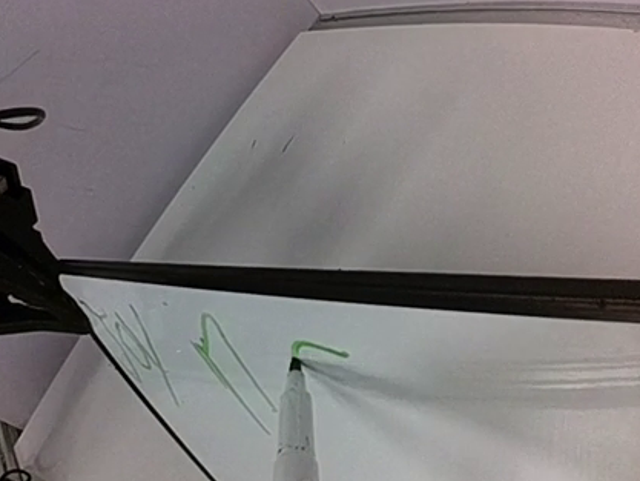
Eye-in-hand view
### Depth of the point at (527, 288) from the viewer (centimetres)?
8.6

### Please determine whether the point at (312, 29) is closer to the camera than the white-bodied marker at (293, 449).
no

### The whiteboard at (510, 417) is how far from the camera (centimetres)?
10.7

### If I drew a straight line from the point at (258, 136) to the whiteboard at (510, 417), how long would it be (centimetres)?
55.9

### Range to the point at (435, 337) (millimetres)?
104

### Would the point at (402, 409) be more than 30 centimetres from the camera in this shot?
no

